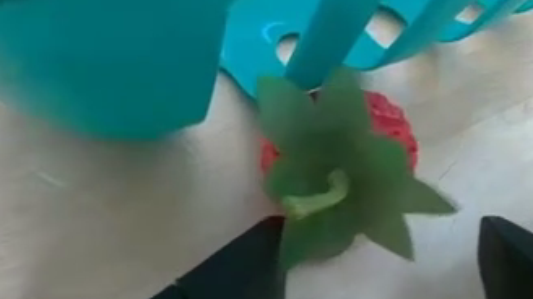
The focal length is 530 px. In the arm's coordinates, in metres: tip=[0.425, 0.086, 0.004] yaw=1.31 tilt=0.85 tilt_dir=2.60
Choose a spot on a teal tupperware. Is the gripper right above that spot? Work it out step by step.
Teal tupperware: pixel (95, 31)
Where the gripper would land: (372, 254)
Gap right in the picture ≈ -0.055 m
Gap up in the picture ≈ 0.012 m
Picture right, in the arm's axes = (cos(yaw), sin(yaw)) = (cos(1.31), sin(1.31)) = (0.258, 0.966)
Picture up, in the arm's axes = (-sin(yaw), cos(yaw)) = (-0.966, 0.258)
Move = gap right × picture right + gap up × picture up = -0.055 × (0.258, 0.966) + 0.012 × (-0.966, 0.258) = (-0.026, -0.050) m
New position = tip + move = (0.425, 0.086) + (-0.026, -0.050) = (0.399, 0.036) m
Distance to move = √((-0.026)² + (-0.050)²) = 0.056 m
Lined up (within 0.02 m)? 0.056 ≥ 0.02, so no
